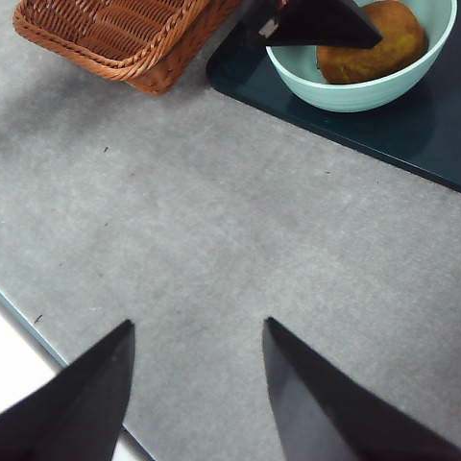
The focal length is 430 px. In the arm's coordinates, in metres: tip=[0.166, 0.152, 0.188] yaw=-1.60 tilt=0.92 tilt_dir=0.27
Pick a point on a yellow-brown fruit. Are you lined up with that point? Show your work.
Yellow-brown fruit: pixel (381, 55)
Going straight down, the gripper lands at: (296, 403)
Offset right in the image ≈ 0.084 m
Offset up in the image ≈ 0.207 m
Image right, in the arm's axes = (cos(yaw), sin(yaw)) = (cos(-1.60), sin(-1.60)) = (-0.029, -1.000)
Image up, in the arm's axes = (-sin(yaw), cos(yaw)) = (1.000, -0.029)
Move = offset right * image right + offset up * image up = 0.084 * (-0.029, -1.000) + 0.207 * (1.000, -0.029) = (0.205, -0.090) m
Goal = tip + move = (0.166, 0.152) + (0.205, -0.090) = (0.371, 0.062) m
Distance to move = sqrt(0.205^2 + (-0.090)^2) = 0.224 m
Lined up (within 0.02 m)? 0.224 >= 0.02, so no
